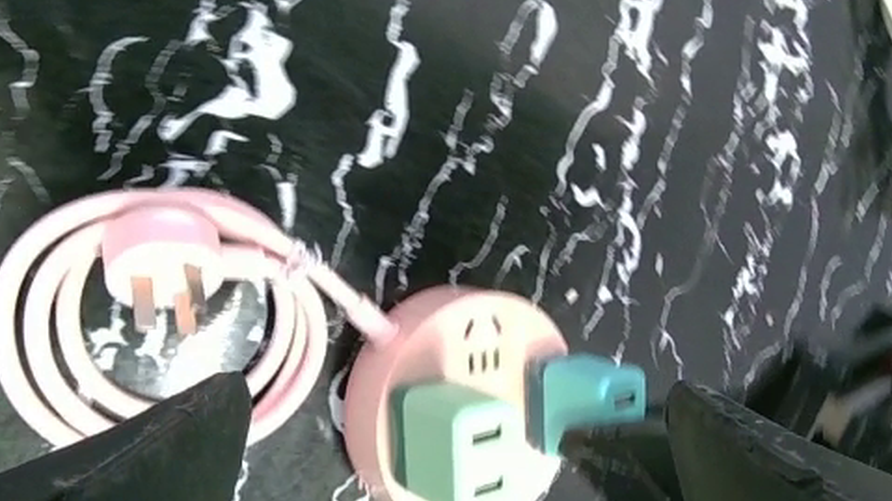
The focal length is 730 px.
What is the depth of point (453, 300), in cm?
28.6
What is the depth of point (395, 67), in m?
0.289
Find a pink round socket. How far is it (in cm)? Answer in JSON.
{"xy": [447, 324], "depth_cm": 28.4}
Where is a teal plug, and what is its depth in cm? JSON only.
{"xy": [574, 390], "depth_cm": 28.3}
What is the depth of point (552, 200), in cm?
33.8
